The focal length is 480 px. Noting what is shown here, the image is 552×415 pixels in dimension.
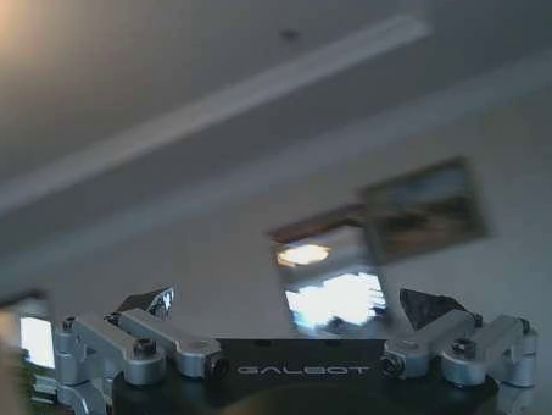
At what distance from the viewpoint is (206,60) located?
2685 mm

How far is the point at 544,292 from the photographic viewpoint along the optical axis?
3202 millimetres

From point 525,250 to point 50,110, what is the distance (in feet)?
10.48

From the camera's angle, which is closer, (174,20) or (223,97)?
(174,20)

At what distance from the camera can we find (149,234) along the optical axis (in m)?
4.29

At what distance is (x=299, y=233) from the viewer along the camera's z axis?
376.8cm

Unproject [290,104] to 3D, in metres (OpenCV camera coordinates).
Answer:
(0.096, -0.690, 3.174)

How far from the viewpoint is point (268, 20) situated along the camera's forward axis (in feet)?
8.13

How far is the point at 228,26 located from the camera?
2.45 m

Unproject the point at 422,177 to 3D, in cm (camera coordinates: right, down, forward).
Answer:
(109.1, -22.5, 358.5)

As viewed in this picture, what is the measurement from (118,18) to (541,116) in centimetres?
290.1

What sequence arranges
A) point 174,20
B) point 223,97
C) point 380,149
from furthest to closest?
point 380,149, point 223,97, point 174,20

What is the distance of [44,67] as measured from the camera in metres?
2.38

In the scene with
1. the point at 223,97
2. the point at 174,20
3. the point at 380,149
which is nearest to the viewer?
the point at 174,20

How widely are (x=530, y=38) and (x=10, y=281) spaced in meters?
5.02

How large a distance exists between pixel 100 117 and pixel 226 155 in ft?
3.36

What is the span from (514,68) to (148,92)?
2607mm

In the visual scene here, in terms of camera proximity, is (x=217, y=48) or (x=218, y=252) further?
(x=218, y=252)

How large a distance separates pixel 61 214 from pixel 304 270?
6.887ft

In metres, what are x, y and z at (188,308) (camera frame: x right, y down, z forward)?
(-0.739, 0.844, 4.024)

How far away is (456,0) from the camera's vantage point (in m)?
2.54

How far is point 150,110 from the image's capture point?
3044mm

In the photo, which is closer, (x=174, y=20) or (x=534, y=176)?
(x=174, y=20)
